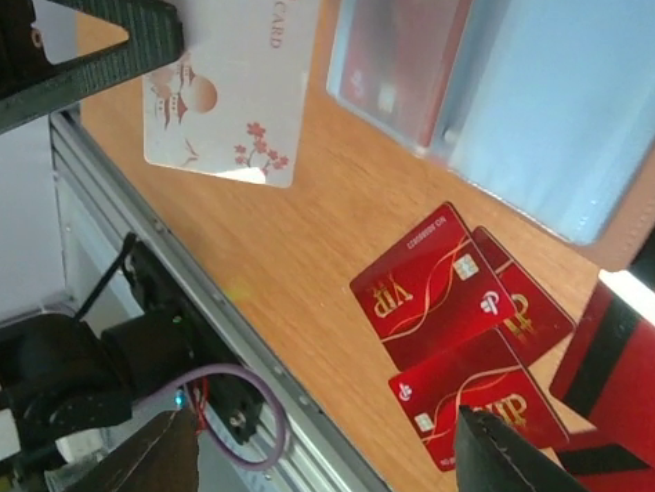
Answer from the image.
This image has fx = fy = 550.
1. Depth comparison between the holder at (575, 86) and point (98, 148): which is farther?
Point (98, 148).
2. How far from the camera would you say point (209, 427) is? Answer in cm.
46.9 centimetres.
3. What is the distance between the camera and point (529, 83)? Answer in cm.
17.7 centimetres.
